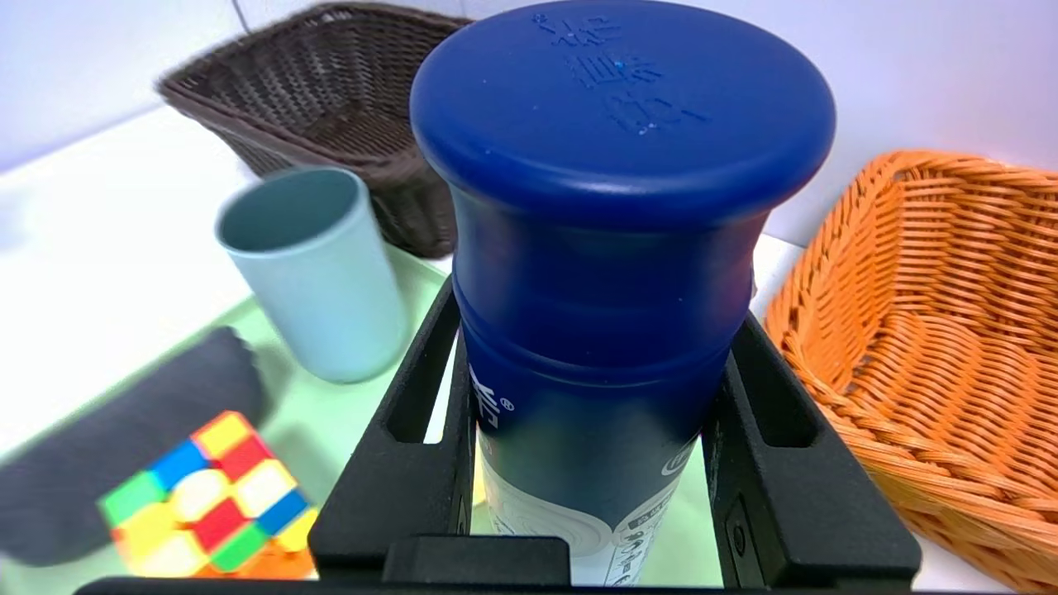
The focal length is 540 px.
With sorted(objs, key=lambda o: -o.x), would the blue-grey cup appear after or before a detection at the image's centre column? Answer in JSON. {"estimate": "after"}
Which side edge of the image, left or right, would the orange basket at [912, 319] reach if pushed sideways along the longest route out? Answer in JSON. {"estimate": "left"}
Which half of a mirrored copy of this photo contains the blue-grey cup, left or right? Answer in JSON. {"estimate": "right"}
